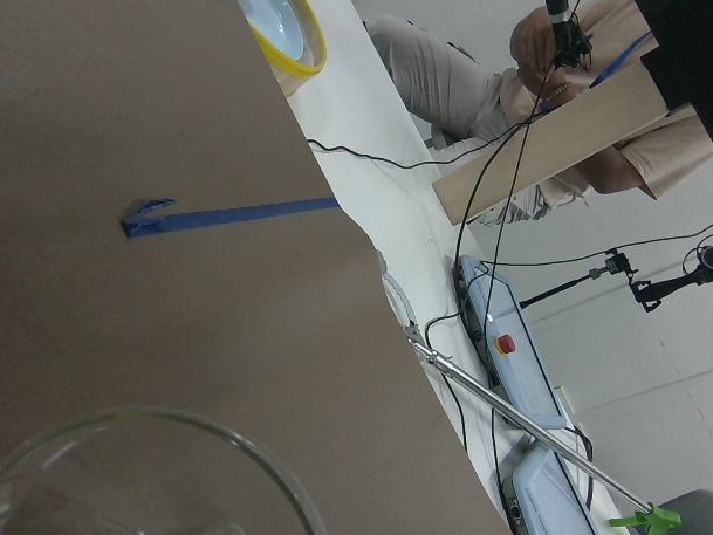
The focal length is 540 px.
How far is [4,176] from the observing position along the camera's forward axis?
226 mm

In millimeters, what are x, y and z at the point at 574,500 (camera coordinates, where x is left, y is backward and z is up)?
(-331, -825, -354)

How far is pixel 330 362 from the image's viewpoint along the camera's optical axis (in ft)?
1.161

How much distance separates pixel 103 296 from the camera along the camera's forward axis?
0.240 m

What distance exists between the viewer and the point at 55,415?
7.89 inches

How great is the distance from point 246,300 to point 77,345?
0.353 feet

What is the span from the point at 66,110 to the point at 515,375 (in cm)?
74.8

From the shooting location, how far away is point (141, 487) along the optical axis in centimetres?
21.5

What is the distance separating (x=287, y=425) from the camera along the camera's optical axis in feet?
0.973

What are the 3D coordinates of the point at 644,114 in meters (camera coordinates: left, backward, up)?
(-0.460, -0.876, 0.245)

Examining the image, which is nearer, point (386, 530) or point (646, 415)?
point (386, 530)

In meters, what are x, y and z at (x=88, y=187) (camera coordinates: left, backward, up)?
(0.128, -0.259, 0.038)

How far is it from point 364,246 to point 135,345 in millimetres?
249

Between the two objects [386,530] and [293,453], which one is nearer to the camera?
[293,453]

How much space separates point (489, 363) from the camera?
2.752 ft

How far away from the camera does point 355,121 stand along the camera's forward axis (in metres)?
0.879

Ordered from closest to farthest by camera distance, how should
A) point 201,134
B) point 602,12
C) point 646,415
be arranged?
point 201,134, point 602,12, point 646,415

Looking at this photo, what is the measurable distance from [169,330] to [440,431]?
252 mm

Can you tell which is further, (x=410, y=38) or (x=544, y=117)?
(x=410, y=38)

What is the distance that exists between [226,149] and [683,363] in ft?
7.556

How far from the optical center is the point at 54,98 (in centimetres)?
26.6

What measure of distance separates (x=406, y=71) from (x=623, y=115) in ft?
1.944

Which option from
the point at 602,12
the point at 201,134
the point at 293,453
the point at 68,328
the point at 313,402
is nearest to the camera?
the point at 68,328
